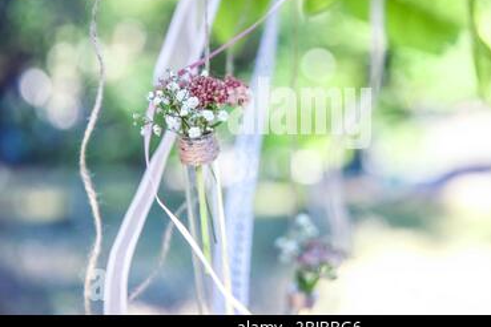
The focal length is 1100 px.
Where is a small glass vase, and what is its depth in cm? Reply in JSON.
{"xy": [205, 216], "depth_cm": 71.9}
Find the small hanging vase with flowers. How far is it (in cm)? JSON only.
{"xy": [198, 160], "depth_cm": 69.6}
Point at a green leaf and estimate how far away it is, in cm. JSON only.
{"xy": [479, 44], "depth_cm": 80.6}
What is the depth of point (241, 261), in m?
0.867
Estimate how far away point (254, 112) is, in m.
0.885
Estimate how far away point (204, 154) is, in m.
0.696
